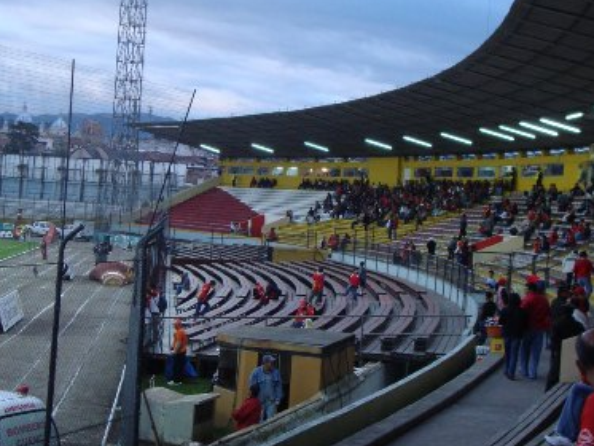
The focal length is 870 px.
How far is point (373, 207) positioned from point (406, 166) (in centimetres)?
980

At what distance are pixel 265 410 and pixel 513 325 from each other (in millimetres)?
3122

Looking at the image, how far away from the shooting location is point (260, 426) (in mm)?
8400

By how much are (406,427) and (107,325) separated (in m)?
11.6

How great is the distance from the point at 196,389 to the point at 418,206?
2696 cm

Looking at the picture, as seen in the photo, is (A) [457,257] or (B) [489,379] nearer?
(B) [489,379]

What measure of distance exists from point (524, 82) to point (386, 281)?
24.6 ft

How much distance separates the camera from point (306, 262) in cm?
3795

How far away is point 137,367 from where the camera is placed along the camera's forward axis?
639cm

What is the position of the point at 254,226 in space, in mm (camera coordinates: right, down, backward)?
(-2513, 224, -50515)

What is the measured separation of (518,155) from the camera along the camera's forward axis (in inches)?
1793

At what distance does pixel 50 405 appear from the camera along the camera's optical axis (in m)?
5.95

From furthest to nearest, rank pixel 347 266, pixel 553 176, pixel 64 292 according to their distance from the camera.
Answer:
pixel 553 176 > pixel 347 266 > pixel 64 292

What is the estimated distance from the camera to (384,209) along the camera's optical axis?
43772 millimetres

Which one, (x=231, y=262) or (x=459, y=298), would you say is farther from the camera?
(x=231, y=262)

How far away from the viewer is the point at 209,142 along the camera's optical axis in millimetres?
60699

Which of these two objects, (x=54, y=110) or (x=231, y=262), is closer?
(x=54, y=110)

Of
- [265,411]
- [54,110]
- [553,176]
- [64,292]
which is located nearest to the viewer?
[265,411]

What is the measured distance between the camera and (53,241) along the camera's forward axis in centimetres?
3707

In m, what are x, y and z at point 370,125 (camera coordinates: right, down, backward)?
(3.55, -4.76, -42.10)

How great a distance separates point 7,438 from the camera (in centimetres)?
767

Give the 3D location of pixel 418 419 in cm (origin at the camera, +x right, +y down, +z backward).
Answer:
(116, 188, -854)

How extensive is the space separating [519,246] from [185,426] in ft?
61.4
